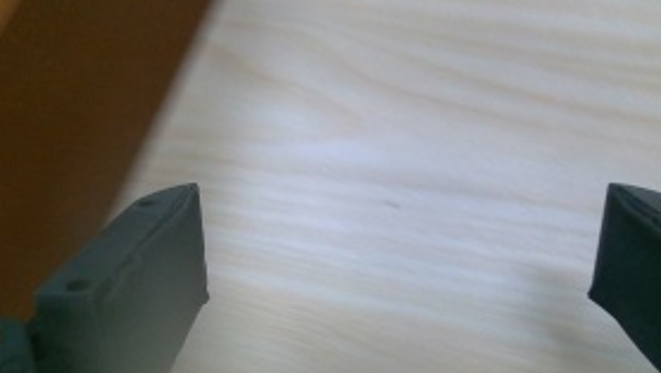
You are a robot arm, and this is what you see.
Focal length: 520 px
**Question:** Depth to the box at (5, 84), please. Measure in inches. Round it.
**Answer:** It's about 5 inches away.

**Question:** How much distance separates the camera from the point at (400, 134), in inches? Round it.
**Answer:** Roughly 6 inches.

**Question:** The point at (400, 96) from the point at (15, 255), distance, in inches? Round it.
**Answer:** 4 inches or so.

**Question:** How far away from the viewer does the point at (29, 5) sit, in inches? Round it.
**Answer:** The point at (29, 5) sits about 5 inches away.

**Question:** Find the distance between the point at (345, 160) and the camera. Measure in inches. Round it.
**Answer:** 6 inches, roughly.

